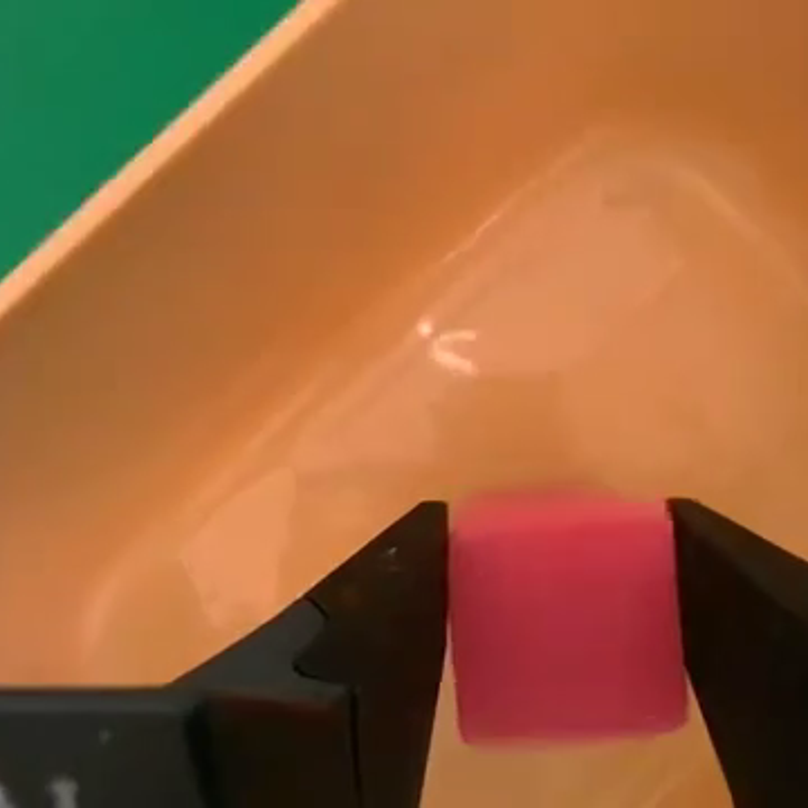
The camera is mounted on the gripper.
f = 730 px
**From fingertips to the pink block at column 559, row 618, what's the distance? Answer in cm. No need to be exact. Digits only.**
2

